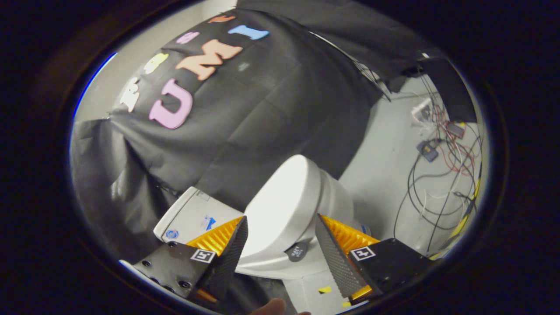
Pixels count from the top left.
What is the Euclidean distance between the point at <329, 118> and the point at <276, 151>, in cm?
36.2 cm.
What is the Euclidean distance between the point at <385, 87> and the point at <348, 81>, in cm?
51.9 cm.
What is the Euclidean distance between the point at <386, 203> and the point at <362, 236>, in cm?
56.1 cm.
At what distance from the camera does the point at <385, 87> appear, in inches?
32.8 in.
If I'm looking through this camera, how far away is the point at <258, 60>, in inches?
23.0 in.
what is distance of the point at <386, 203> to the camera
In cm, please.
48.1 cm.
